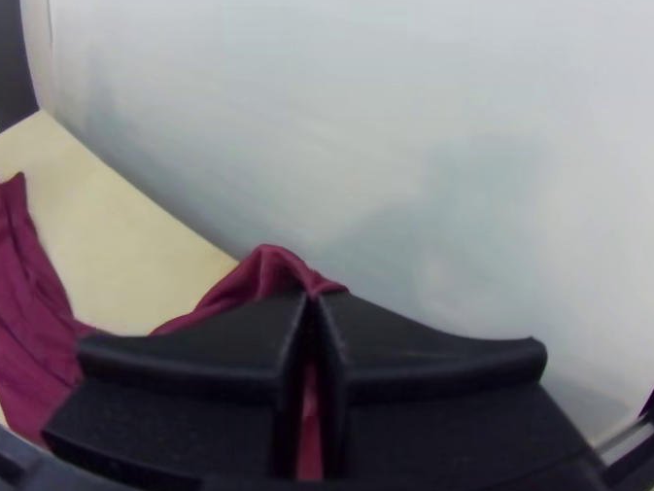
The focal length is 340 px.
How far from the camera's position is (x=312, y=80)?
29.8 centimetres

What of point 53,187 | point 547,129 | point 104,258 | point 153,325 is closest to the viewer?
point 547,129

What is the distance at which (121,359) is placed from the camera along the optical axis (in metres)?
0.037

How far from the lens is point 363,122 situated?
0.301 metres

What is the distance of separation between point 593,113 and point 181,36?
461 millimetres

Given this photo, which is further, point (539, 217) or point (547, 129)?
point (539, 217)

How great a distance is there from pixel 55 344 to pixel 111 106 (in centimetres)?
51.8

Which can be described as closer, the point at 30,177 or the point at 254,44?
the point at 254,44

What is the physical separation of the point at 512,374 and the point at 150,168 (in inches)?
25.73

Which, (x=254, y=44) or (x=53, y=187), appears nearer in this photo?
(x=254, y=44)

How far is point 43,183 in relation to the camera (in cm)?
34.0

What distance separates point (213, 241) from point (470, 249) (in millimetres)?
432

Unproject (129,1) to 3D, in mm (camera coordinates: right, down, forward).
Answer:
(-302, -361, 338)

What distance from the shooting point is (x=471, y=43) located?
0.206 m

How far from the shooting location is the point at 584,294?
0.906 feet

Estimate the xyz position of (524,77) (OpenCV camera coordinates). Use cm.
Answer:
(15.5, -12.3, 20.0)

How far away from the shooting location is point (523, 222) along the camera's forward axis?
275 millimetres

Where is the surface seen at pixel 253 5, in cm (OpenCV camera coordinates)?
(-7.5, -24.3, 27.1)

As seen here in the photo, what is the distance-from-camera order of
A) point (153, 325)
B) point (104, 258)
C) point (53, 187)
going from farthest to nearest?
point (53, 187) > point (104, 258) > point (153, 325)

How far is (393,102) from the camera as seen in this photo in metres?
0.274

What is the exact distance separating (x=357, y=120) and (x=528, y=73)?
0.544 ft

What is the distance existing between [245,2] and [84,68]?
524 millimetres

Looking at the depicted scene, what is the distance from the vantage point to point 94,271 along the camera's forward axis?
0.281 meters
